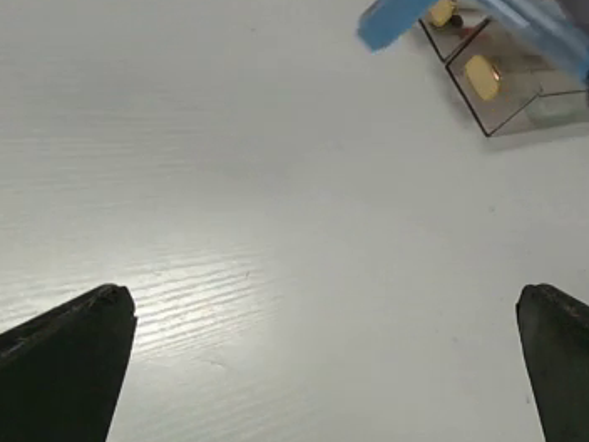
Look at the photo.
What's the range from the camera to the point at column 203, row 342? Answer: about 34.0cm
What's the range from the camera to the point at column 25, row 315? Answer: about 30.6cm
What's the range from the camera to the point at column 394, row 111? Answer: about 50.5cm
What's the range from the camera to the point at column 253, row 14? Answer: about 48.2cm
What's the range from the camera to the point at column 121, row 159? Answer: about 37.0cm
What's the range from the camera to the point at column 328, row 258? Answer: about 40.5cm
